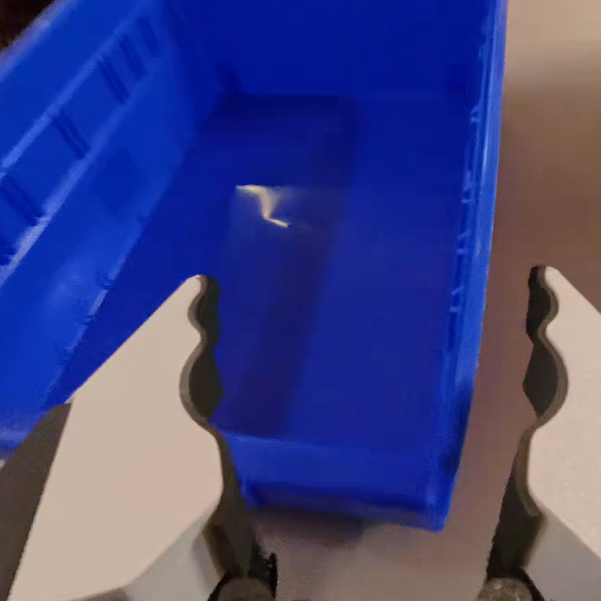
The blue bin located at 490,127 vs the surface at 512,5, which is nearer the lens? the blue bin located at 490,127
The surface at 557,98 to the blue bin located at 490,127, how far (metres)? 0.199 m
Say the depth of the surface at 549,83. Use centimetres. About 32.3 cm from the camera.
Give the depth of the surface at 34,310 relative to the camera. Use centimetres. It's about 25.8 cm away.
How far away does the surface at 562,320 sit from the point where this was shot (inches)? I'd estimate 4.0 in.
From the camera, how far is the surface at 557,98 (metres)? About 0.312 m.
